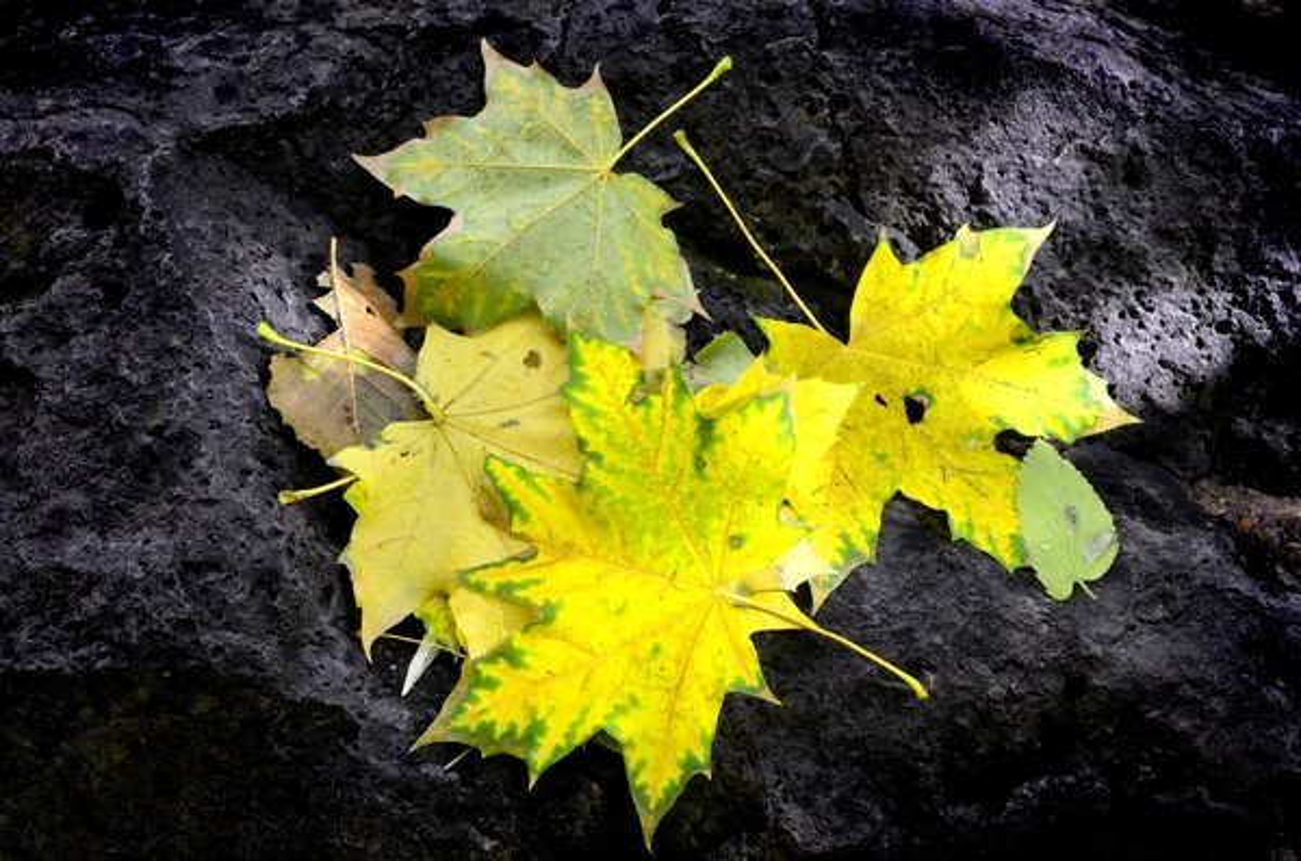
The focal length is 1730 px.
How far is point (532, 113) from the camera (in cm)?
68.9
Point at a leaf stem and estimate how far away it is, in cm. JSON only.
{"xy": [742, 224], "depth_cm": 72.3}
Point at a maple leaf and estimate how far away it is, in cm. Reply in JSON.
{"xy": [634, 580], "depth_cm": 59.9}
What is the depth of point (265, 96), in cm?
71.4
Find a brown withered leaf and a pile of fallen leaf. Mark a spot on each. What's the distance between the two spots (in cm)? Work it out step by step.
Brown withered leaf: at (339, 384), depth ~ 65.6 cm
Pile of fallen leaf: at (645, 443), depth ~ 60.5 cm
Offset across the image ~ 11.8 cm
Depth offset = 65.6 - 60.5 = 5.1 cm
Straight-line distance = sqrt(offset across the image**2 + depth offset**2) = sqrt(11.8**2 + 5.1**2) = 12.9 cm
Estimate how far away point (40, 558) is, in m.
0.609
